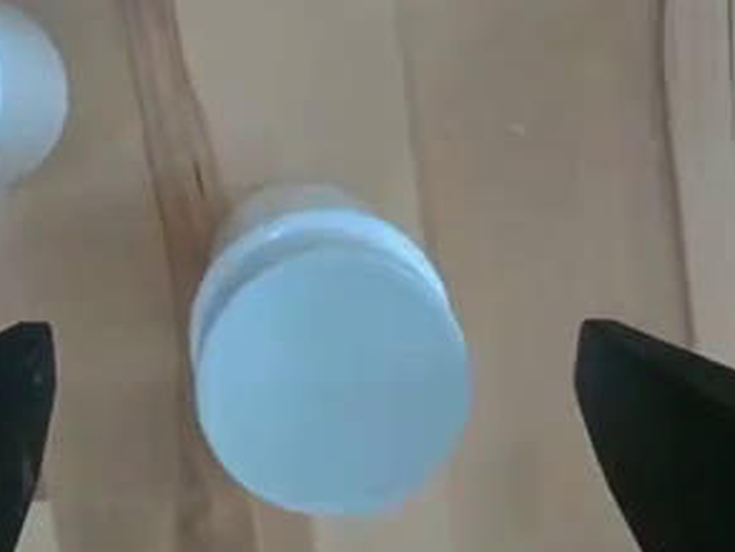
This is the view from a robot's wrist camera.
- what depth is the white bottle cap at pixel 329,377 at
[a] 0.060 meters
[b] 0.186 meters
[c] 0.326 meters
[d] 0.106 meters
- d
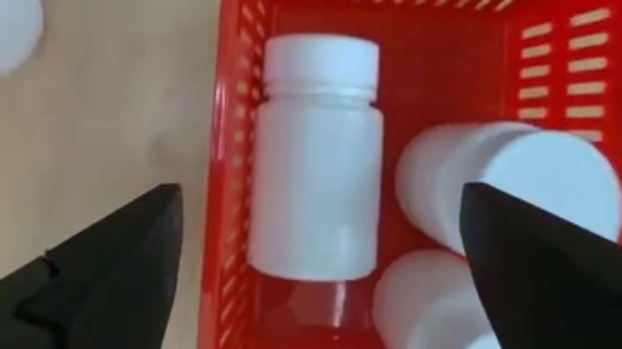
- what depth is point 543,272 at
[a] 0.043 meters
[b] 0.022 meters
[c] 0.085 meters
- c
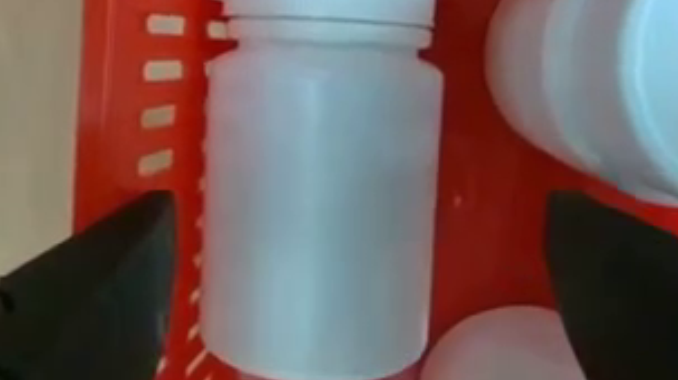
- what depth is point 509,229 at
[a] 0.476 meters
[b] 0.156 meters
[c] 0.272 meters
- b
